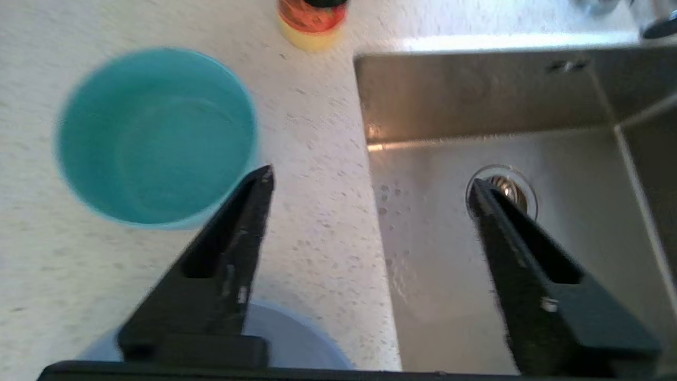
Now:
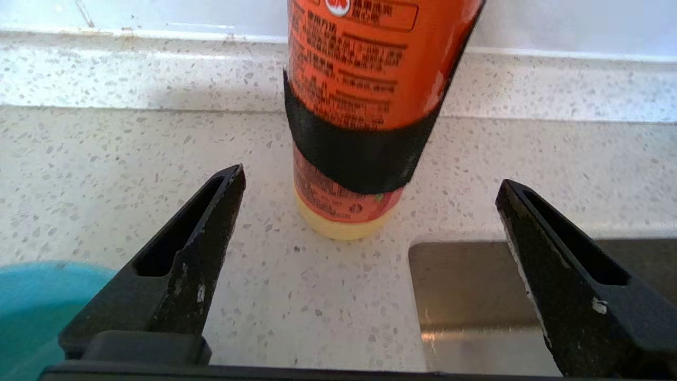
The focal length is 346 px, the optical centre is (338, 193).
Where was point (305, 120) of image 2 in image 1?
out of view
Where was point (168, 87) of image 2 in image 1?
out of view
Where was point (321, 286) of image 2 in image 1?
[299, 77]
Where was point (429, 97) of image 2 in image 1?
out of view
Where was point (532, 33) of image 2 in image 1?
out of view
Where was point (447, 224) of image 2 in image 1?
[379, 39]
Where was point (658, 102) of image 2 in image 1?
out of view
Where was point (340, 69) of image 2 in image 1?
out of view
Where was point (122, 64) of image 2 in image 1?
out of view
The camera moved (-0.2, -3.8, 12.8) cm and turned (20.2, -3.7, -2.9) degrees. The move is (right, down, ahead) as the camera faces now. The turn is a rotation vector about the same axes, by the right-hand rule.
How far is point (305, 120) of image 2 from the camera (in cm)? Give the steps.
Same point in image 1: out of view, so can't triangulate
Estimated depth: about 11.9 cm
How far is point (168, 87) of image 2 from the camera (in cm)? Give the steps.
Same point in image 1: out of view, so can't triangulate
Estimated depth: about 21.2 cm
